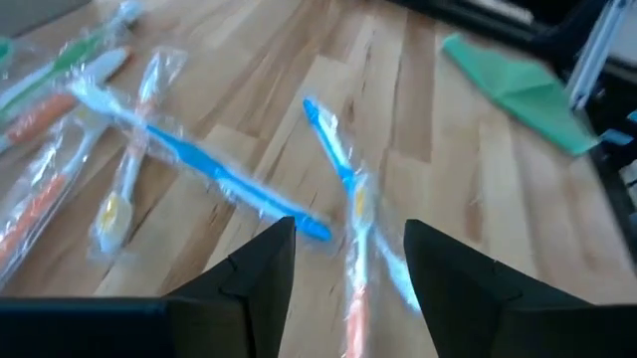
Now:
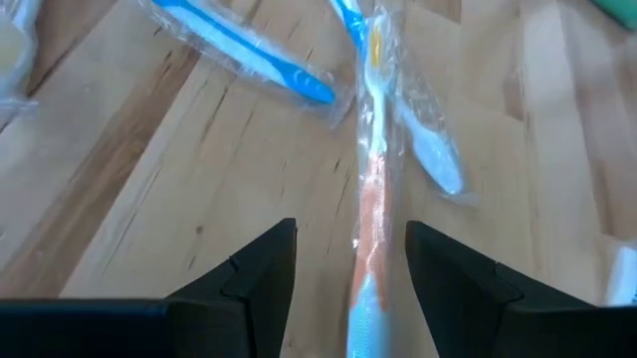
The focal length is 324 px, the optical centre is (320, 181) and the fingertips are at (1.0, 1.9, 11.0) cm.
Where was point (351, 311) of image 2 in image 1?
out of view
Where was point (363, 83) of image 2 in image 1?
[352, 224]
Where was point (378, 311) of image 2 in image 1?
out of view
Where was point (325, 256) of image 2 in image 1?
out of view
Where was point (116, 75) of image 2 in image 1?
[180, 225]
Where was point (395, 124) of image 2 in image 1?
[374, 259]
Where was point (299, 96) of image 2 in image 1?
[304, 237]
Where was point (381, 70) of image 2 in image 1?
[364, 217]
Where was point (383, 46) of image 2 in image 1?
[366, 200]
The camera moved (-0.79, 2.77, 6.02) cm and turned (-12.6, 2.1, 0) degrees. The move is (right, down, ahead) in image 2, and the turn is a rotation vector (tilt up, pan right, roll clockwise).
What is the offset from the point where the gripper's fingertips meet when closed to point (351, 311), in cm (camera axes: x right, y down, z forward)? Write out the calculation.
Same point in image 1: out of view, so can't triangulate
Depth by eye: about 11.2 cm
Right of the camera = (x - centre x) * depth / focal length = (351 - 320) * 11.2 / 324 = 1.1 cm
Down from the camera = (y - centre y) * depth / focal length = (311 - 181) * 11.2 / 324 = 4.5 cm
Offset = (right, down, depth) - fingertips = (1.1, 4.5, 11.2) - (1.0, 1.9, 11.0) = (0.1, 2.6, 0.2) cm
If I closed now, would that point be between the fingertips? no
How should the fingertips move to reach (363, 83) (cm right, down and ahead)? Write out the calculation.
Same point in image 1: (352, 224)
Lens distortion: small
Without the rotation = (352, 224) rotated by (12.6, -2.1, 0) degrees = (340, 152)
Shift in y = 152 - 83 = 69 px
Pixels from centre = 152 - 181 = -29 px
Depth = (focal length * move down - pixels from centre * move ahead) / shift = (324 * 2.77 - (-29) * 6.02) / 69 = (897.48 - (-174.58)) / 69 = 1072.06 / 69 = 15.5 cm
Right of the camera = (x - centre x) * depth / focal length = (363 - 320) * 15.5 / 324 = 2.1 cm
Down from the camera = (y - centre y) * depth / focal length = (83 - 181) * 15.5 / 324 = -4.7 cm
Offset = (right, down, depth) - fingertips = (2.1, -4.7, 15.5) - (1.0, 1.9, 11.0) = (1.1, -6.6, 4.5) cm
If I closed now, would that point be between the fingertips? no
